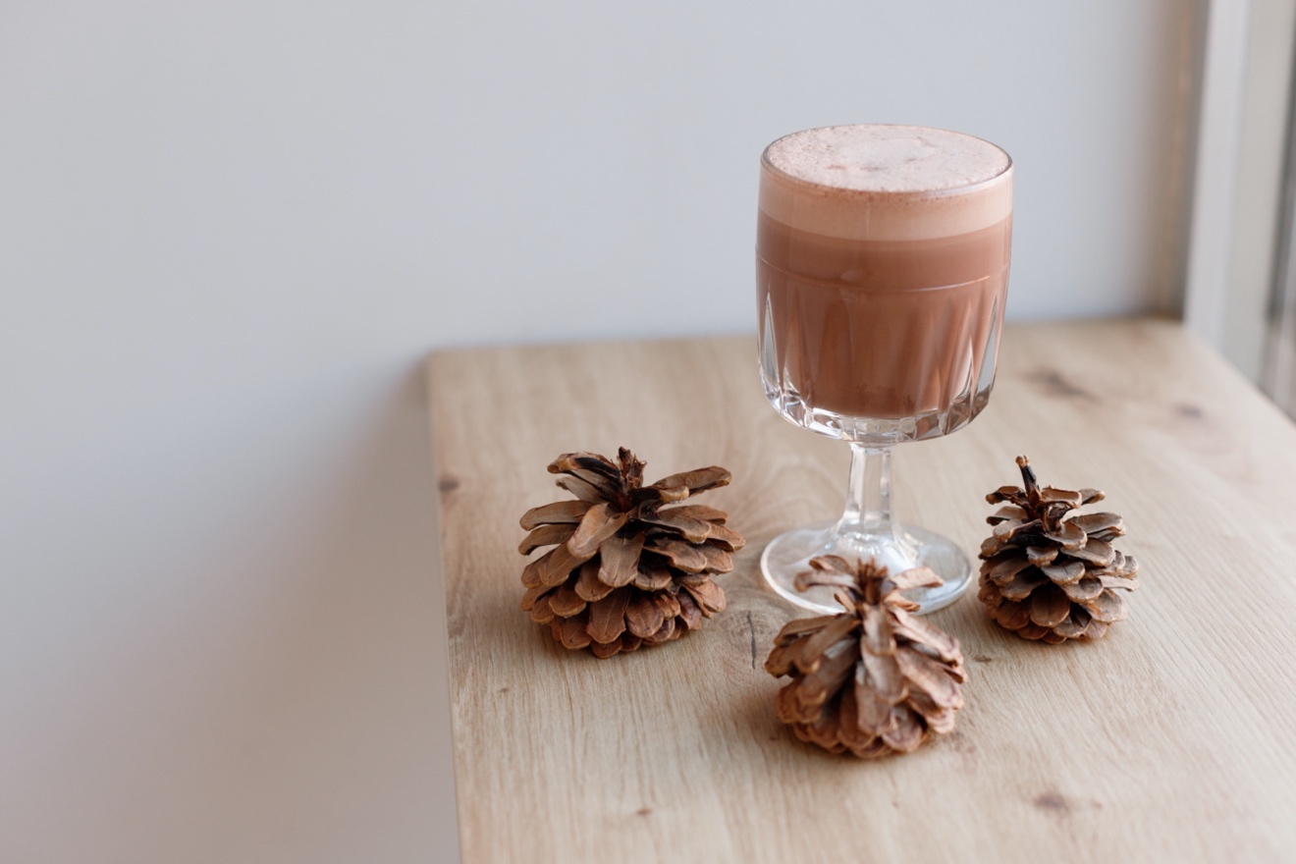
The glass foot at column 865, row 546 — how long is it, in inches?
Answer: 3 in
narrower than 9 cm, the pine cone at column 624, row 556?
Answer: Yes
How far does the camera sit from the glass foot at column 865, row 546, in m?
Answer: 0.60 m
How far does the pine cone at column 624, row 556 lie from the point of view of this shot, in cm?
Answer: 55 cm
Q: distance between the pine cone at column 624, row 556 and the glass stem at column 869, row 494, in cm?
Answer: 12 cm
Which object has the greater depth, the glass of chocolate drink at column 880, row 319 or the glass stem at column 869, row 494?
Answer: The glass stem
